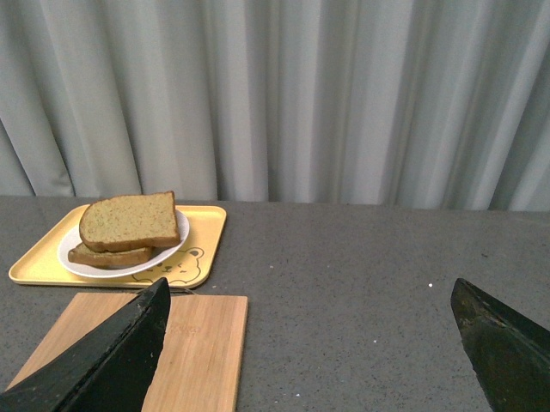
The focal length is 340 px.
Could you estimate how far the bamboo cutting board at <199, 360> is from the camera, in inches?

About 14.7 inches.

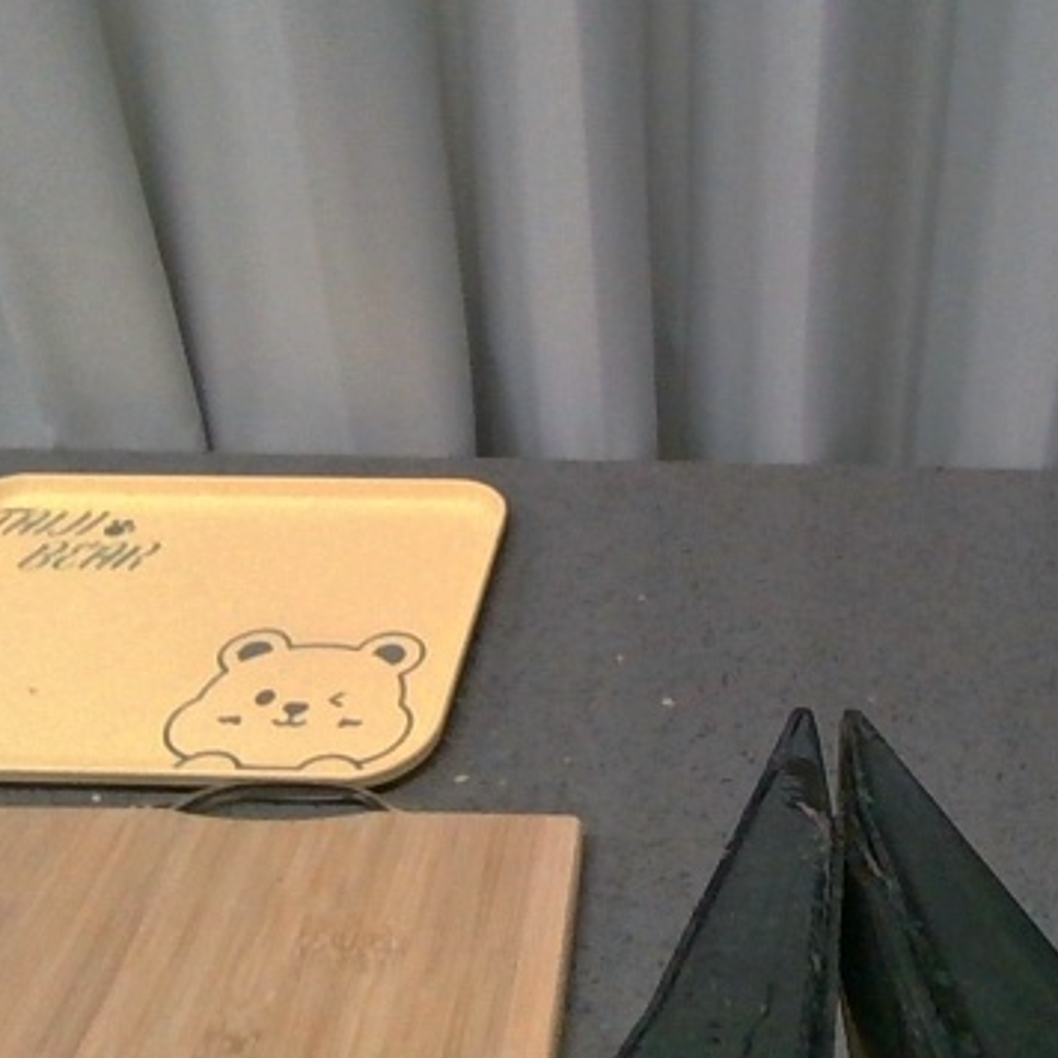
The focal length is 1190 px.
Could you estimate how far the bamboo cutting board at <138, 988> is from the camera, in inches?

About 15.1 inches.

